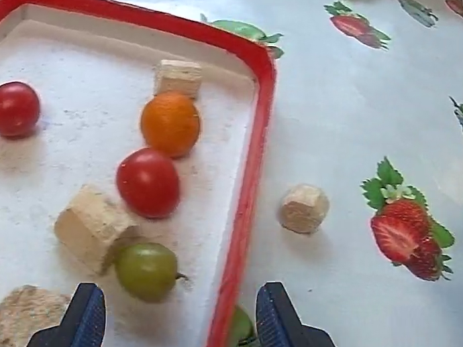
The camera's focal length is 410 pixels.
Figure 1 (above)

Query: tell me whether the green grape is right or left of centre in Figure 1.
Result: Left.
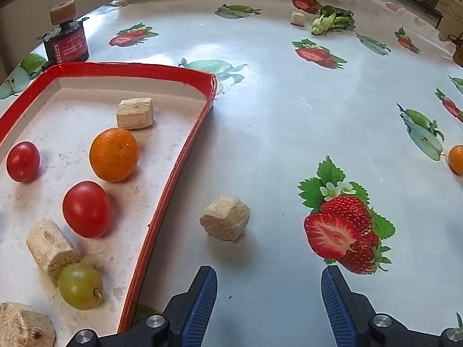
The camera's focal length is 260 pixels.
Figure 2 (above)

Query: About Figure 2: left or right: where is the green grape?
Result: Left.
